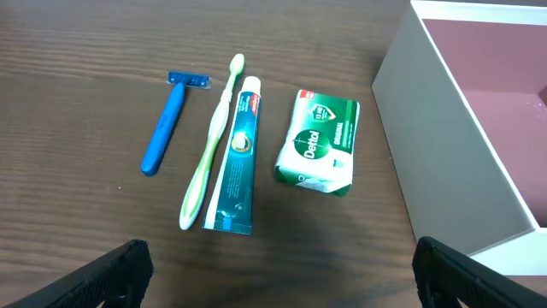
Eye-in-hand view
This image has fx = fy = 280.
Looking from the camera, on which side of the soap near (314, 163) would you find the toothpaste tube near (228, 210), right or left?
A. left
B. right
A
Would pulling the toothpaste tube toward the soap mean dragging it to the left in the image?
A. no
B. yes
A
